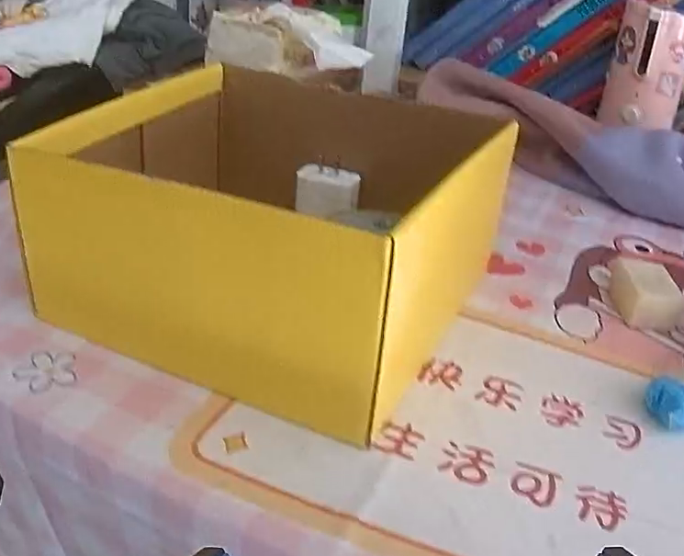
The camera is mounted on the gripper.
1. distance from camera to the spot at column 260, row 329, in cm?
32.4cm.
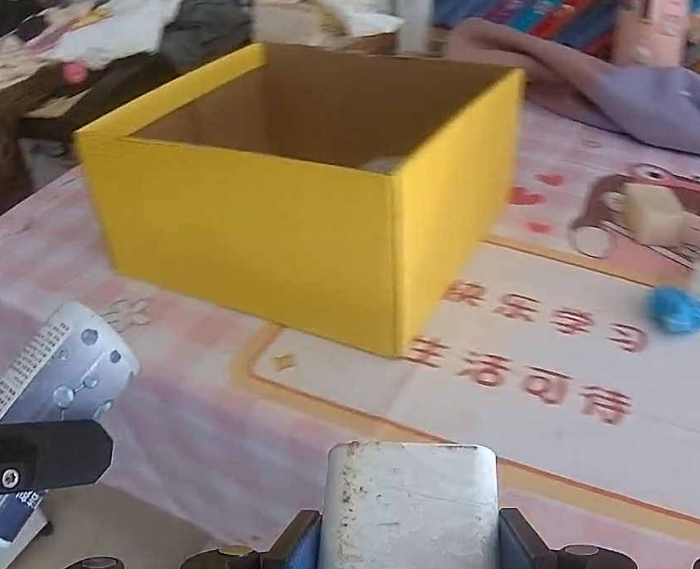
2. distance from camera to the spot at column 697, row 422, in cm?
30.2cm.
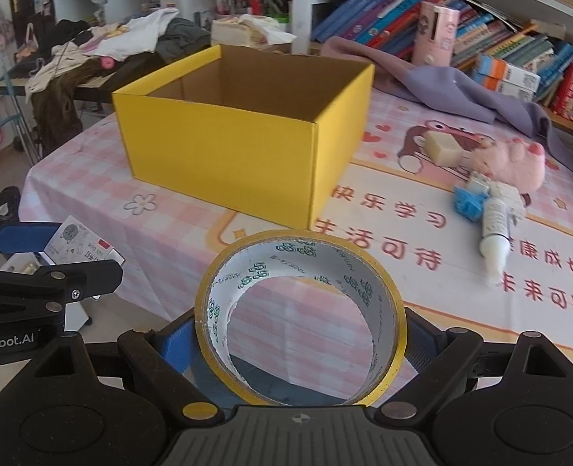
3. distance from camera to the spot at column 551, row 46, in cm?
49.2cm.
